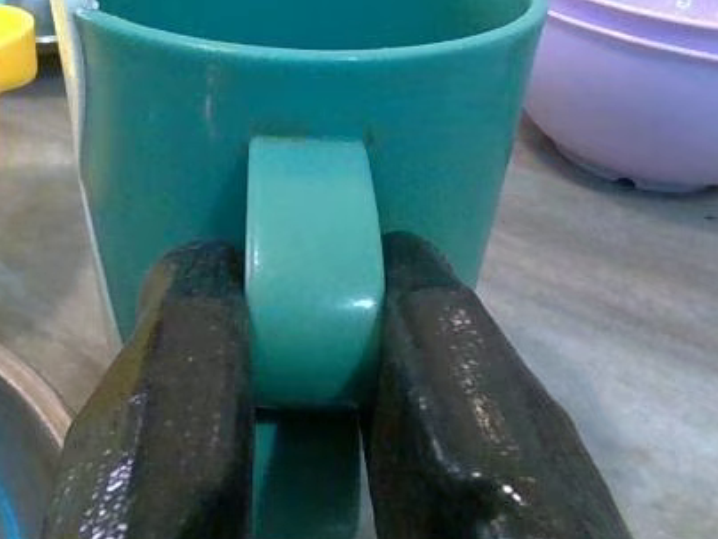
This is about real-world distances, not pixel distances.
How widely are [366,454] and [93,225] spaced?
0.251ft

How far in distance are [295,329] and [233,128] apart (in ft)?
0.119

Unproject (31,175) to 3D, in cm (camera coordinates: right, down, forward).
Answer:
(-11.9, -3.4, 24.4)

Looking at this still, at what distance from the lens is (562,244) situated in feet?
0.840

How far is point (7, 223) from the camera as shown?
217 mm

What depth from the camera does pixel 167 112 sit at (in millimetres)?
99

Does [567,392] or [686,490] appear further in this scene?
[567,392]

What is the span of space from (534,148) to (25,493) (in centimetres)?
26.0

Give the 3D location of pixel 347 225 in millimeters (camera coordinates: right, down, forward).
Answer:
(-2, -5, 80)

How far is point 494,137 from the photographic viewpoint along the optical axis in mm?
120

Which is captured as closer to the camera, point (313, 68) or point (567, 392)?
point (313, 68)

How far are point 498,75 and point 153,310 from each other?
2.57 inches

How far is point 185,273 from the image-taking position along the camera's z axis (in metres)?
0.080

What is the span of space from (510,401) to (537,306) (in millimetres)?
163

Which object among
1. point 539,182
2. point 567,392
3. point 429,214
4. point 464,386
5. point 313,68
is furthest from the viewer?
point 539,182

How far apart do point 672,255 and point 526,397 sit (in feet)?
0.711

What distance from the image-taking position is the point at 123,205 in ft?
0.381

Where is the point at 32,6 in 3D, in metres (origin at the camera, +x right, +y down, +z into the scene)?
(-0.144, -0.117, 0.295)

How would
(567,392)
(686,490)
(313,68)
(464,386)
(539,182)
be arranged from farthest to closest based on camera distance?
(539,182) > (567,392) > (686,490) > (313,68) > (464,386)

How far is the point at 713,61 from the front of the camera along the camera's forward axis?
0.237m

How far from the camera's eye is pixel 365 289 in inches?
2.92

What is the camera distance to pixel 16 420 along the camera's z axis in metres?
0.120

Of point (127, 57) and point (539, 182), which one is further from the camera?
point (539, 182)
